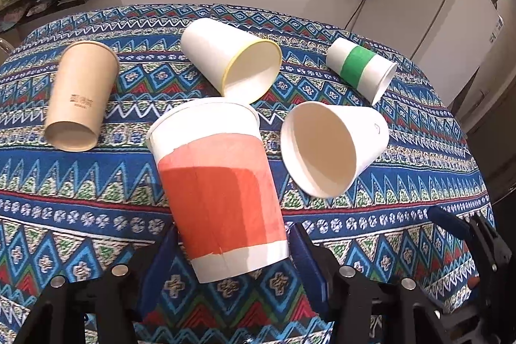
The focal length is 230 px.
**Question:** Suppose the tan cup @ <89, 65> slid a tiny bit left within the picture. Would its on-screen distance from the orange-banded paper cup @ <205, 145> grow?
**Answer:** yes

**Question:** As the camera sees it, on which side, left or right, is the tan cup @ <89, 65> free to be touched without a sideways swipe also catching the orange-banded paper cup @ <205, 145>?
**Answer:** left

